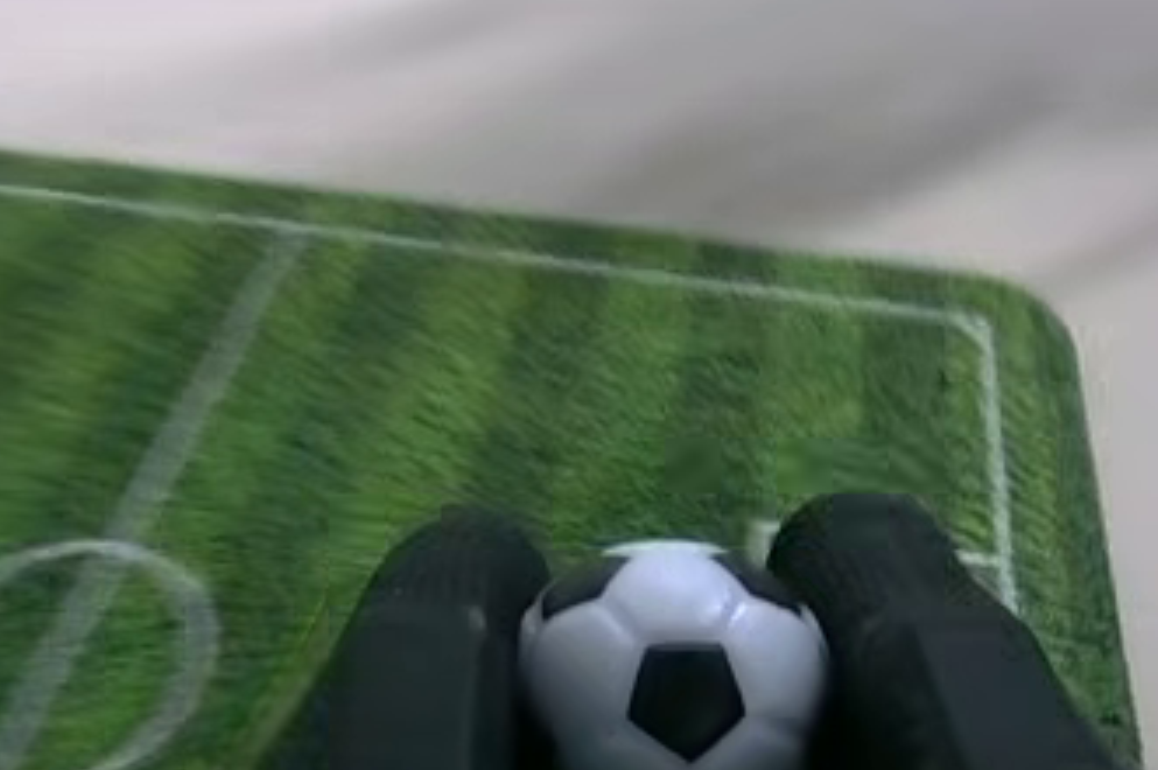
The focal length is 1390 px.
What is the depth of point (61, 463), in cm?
17.8
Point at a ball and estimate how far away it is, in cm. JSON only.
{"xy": [673, 666], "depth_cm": 8.1}
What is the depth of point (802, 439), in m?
0.18
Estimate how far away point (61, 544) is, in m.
0.17
